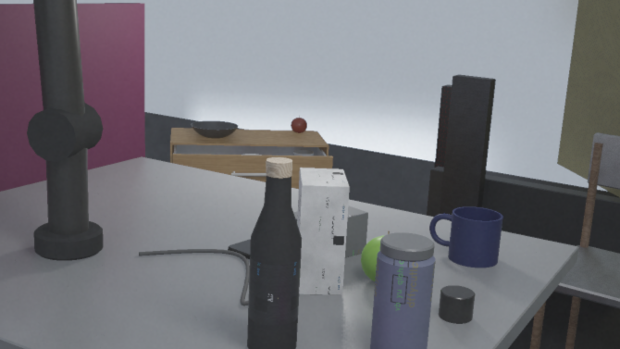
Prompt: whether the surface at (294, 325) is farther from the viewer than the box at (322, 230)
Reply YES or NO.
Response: NO.

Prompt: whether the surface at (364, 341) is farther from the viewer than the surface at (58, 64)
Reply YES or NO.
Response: NO.

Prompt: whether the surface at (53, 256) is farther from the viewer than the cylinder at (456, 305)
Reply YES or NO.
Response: YES.

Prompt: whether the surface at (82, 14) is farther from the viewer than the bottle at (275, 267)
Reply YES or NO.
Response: YES.

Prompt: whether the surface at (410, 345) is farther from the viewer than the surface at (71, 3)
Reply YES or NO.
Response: NO.

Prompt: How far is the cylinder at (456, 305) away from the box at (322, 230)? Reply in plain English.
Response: My estimate is 0.208 metres.

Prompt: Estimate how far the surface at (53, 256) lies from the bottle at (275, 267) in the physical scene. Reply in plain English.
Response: Somewhere around 0.452 metres.

